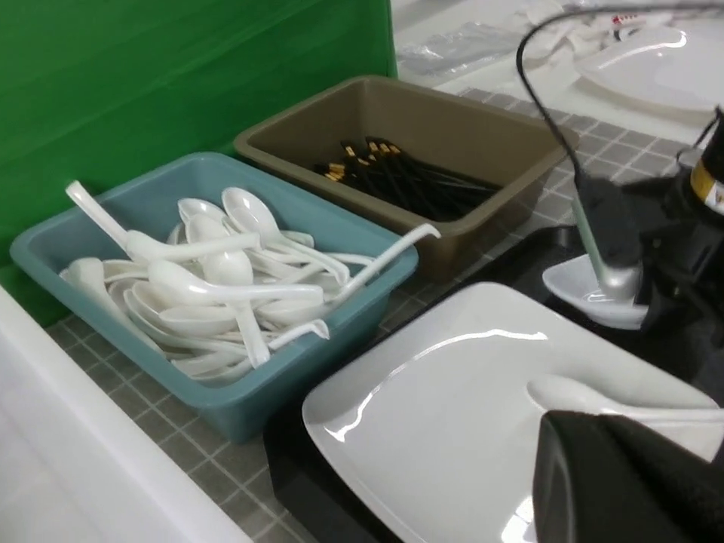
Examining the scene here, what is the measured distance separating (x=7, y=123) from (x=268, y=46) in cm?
29.1

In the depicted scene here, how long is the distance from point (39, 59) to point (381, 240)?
32.7 cm

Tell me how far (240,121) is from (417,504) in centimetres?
47.3

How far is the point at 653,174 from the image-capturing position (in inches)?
31.59

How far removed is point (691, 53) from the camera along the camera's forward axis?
104.4cm

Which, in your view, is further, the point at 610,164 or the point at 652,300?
the point at 610,164

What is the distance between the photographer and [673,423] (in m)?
0.498

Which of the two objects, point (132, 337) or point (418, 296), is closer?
point (132, 337)

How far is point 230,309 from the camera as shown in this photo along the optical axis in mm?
541

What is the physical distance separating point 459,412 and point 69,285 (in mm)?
331

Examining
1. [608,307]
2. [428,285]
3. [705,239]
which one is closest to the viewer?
[705,239]

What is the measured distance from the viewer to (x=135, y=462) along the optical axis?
343 mm

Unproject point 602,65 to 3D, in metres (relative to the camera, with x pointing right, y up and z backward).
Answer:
(0.355, 0.303, -1.029)

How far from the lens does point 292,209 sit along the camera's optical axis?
649 mm

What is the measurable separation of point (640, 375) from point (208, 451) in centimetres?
33.7

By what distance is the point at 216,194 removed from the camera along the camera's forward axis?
70.8 centimetres

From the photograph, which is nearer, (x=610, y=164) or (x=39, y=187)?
(x=39, y=187)

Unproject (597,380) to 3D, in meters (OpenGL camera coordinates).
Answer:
(0.186, -0.086, -0.546)

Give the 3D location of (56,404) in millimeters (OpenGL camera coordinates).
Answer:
(-179, -78, -394)

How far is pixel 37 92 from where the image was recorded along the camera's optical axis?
0.580m

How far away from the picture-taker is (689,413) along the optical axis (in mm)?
498

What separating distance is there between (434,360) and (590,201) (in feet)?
0.596

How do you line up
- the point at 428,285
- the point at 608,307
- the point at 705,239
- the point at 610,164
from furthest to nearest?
the point at 610,164
the point at 428,285
the point at 608,307
the point at 705,239
